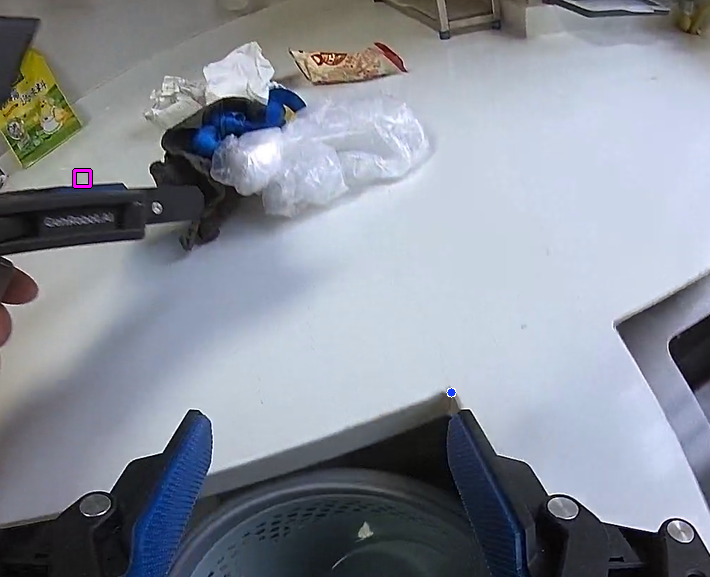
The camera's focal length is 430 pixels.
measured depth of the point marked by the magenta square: 16.7 in
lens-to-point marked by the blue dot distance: 7.9 in
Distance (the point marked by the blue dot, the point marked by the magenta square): 18.3 in
